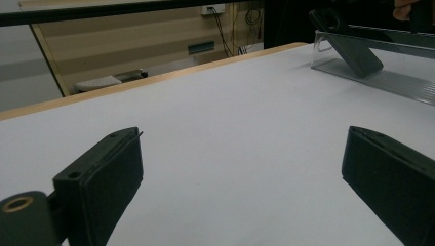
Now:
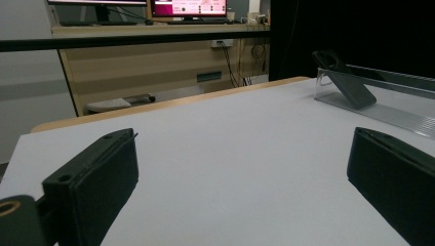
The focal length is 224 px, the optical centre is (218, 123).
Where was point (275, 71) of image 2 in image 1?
[271, 38]
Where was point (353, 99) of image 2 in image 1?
[356, 67]
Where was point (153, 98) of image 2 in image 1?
[145, 74]
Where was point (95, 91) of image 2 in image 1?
[80, 70]
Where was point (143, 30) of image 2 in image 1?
out of view
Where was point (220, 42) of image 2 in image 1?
[210, 8]
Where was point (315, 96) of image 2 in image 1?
[312, 65]
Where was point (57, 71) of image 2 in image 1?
[34, 49]
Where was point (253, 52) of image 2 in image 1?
[248, 18]
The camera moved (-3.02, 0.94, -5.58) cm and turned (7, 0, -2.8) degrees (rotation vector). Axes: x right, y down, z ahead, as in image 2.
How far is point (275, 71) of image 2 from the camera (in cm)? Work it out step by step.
Match in image 1: (271, 38)
Lens distortion: small
With the camera's turn undone = (271, 38) rotated by (-7, 0, 2.8) degrees = (272, 71)
Disparity in x = 272 - 275 = -3 px, too small to triangulate
Depth ≈ 163.3 cm
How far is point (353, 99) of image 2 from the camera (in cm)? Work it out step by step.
Match in image 1: (356, 67)
Lens distortion: small
With the camera's turn undone = (356, 67) rotated by (-7, 0, 2.8) degrees = (355, 102)
Disparity in y = 102 - 99 = 3 px, too small to triangulate
Depth ≈ 44.5 cm
